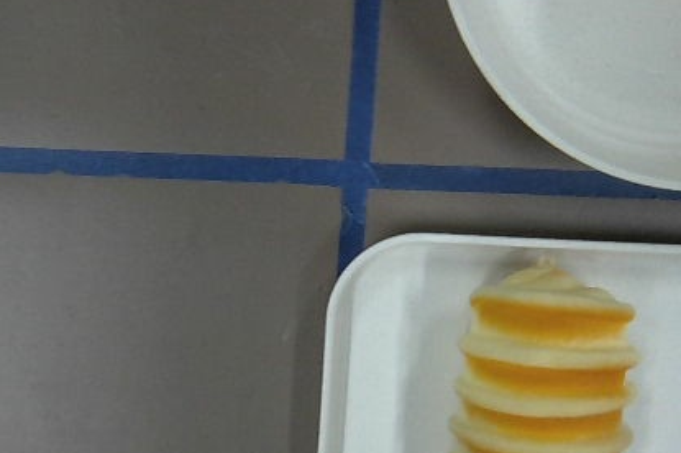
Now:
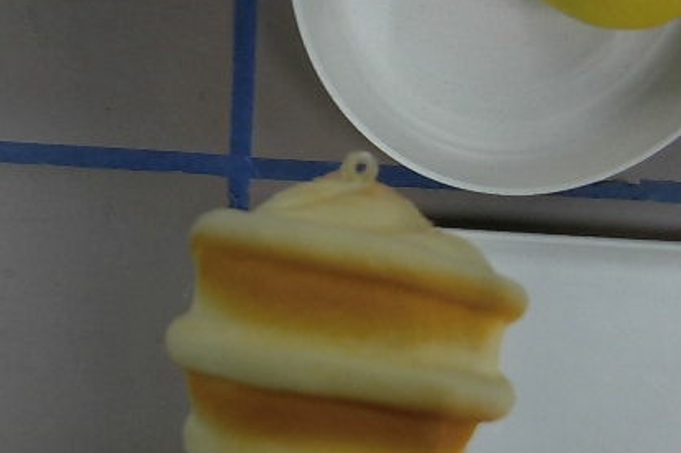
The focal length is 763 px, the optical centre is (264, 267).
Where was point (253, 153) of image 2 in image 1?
[373, 158]
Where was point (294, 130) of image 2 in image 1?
[423, 129]
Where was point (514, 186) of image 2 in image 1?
out of view
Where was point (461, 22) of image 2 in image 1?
out of view
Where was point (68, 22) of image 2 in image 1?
[157, 5]
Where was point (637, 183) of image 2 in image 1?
out of view
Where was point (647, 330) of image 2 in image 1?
out of view
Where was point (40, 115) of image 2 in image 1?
[119, 117]
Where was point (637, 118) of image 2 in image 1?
out of view
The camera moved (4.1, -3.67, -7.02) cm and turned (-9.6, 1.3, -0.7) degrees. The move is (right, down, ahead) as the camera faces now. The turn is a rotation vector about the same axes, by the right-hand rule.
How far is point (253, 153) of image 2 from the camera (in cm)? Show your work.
In image 1: (373, 158)
Lens distortion: small
Without the rotation = (373, 158) rotated by (9.6, -1.3, 0.7) degrees = (361, 25)
Shift in y = 25 − 153 = -128 px
Pixels from centre = 25 − 267 = -242 px
Depth = (focal length × move down − pixels from centre × move ahead) / shift = (763 × (-3.67) − (-242) × (-7.02)) / (-128) = (-2800.21 − 1698.84) / (-128) = -4499.05 / (-128) = 35.1 cm
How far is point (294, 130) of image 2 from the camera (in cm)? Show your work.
In image 1: (423, 129)
Lens distortion: small
Without the rotation = (423, 129) rotated by (9.6, -1.3, 0.7) degrees = (414, -6)
Shift in y = -6 − 130 = -136 px
Pixels from centre = -6 − 267 = -273 px
Depth = (focal length × move down − pixels from centre × move ahead) / shift = (763 × (-3.67) − (-273) × (-7.02)) / (-136) = (-2800.21 − 1916.46) / (-136) = -4716.67 / (-136) = 34.7 cm
